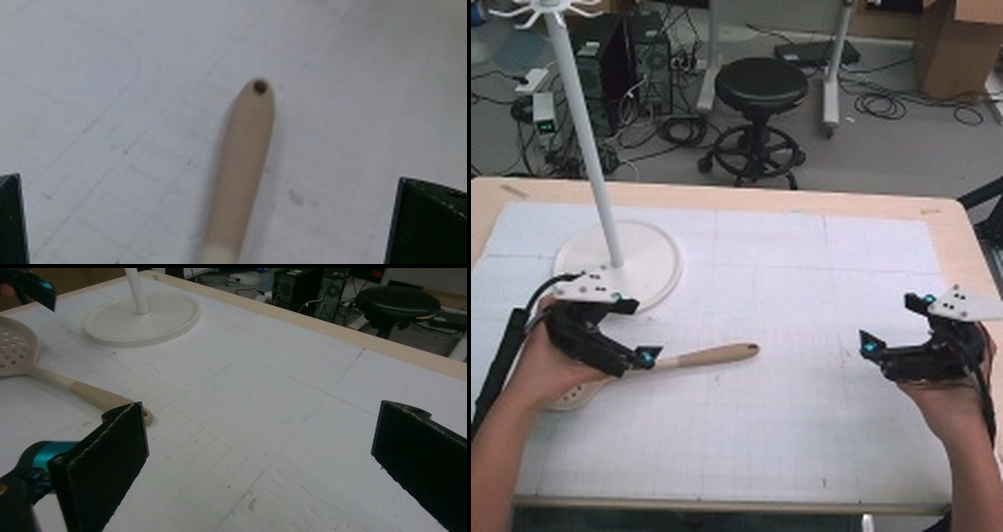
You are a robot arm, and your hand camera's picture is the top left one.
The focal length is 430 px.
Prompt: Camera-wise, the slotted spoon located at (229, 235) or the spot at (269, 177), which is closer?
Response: slotted spoon located at (229, 235)

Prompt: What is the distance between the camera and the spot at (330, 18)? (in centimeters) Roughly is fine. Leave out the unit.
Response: 35

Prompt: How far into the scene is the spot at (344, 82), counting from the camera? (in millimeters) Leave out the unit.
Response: 300

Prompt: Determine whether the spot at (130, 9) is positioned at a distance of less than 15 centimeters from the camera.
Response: no

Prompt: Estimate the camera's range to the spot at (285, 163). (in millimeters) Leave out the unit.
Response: 239

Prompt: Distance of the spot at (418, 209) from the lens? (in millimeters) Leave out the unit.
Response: 95

